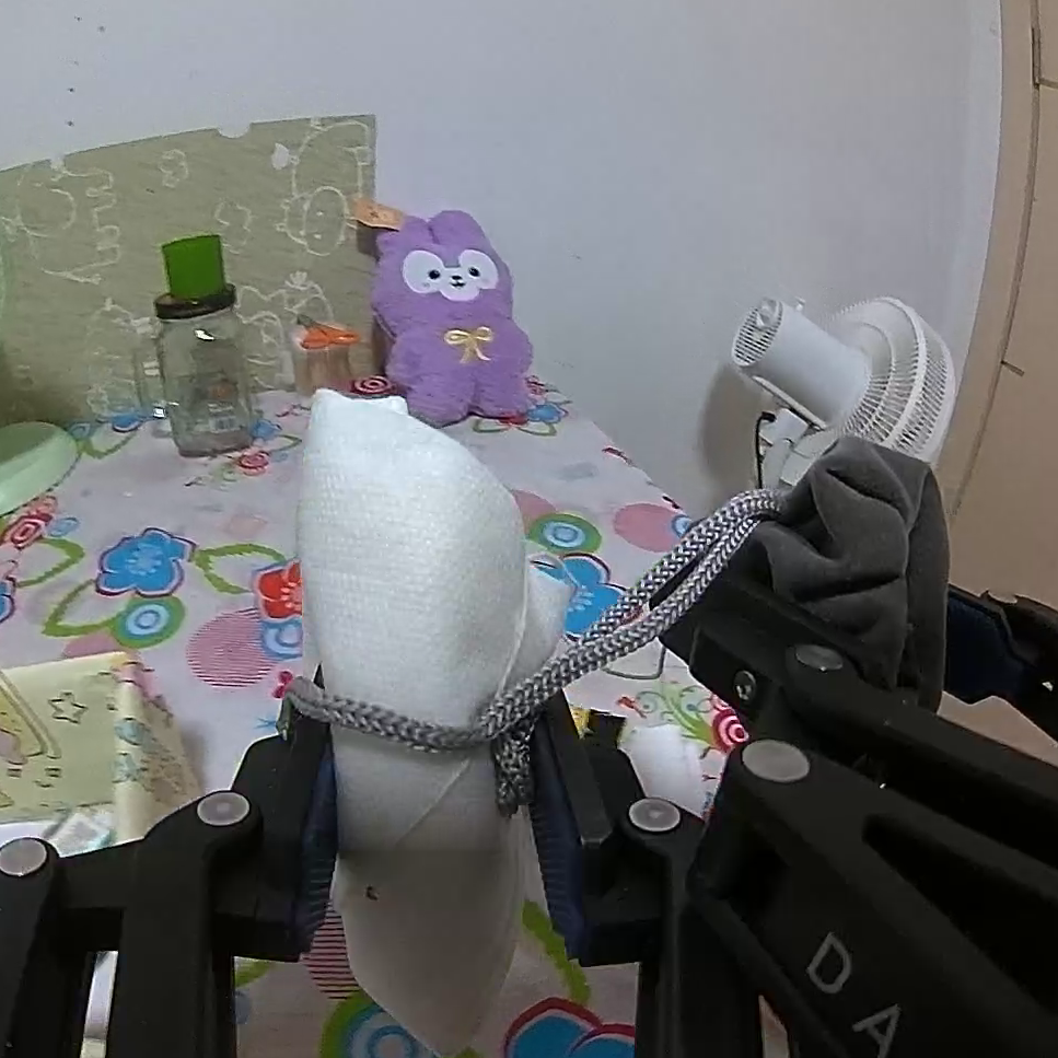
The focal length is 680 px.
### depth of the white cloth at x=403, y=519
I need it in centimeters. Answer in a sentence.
The distance from the camera to the white cloth at x=403, y=519 is 9.6 centimeters.

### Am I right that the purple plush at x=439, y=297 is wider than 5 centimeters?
yes

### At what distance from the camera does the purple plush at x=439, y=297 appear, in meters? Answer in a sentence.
The distance from the camera to the purple plush at x=439, y=297 is 0.598 meters.

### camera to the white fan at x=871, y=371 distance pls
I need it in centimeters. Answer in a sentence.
Relative to the camera, the white fan at x=871, y=371 sits at a depth of 66.3 centimeters.

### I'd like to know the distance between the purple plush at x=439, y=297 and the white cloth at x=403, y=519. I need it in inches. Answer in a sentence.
From the purple plush at x=439, y=297 to the white cloth at x=403, y=519 it is 21.2 inches.

